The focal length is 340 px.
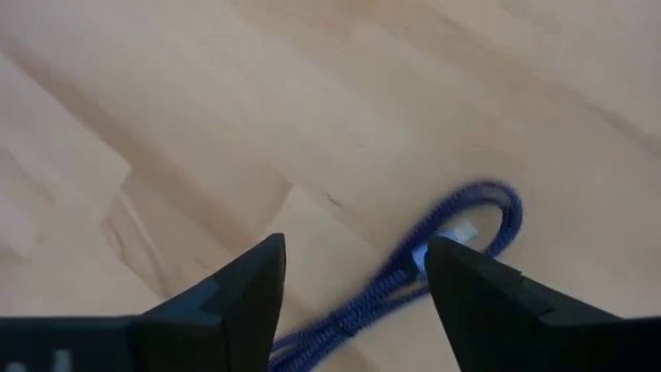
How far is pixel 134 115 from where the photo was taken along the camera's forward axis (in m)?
0.171

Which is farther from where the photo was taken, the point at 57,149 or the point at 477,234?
the point at 57,149

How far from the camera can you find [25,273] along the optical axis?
0.647ft

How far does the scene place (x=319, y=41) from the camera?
144mm

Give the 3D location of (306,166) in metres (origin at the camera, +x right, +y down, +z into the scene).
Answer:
(-0.010, -0.009, 0.148)

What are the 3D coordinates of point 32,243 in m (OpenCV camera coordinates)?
(-0.175, 0.033, 0.195)

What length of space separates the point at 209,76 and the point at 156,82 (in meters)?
0.031

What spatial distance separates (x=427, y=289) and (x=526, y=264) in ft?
0.127

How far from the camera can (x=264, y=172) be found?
0.504 feet

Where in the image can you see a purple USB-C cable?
(362, 308)

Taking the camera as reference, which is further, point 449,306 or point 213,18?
point 213,18

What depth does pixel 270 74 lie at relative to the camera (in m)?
0.151

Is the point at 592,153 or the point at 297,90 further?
the point at 297,90

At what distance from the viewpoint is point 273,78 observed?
0.494 ft

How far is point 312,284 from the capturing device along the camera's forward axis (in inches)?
5.90

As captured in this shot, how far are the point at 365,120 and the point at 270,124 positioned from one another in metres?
0.043

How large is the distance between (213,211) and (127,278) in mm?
66

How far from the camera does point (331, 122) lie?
0.144 m
